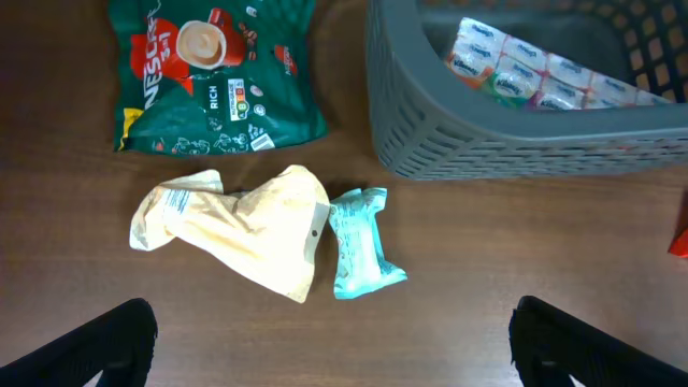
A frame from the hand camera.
> Would lining up on the cream packet at (x=253, y=230) mean heading right? (Y/N)
N.
> How far do the fingertips need to slide left or right to match up with the teal packet at (x=360, y=246)?
1.6cm to the right.
> Is the green Nescafe packet at (x=216, y=75) left or right of the robot hand?
Left.
> What's the image-vertical offset of the green Nescafe packet at (x=216, y=75) from the gripper's line in the wrist camera?
2.3cm up.
> What forward advance puts the fingertips level with the teal packet at (x=360, y=246)?
24.3cm.
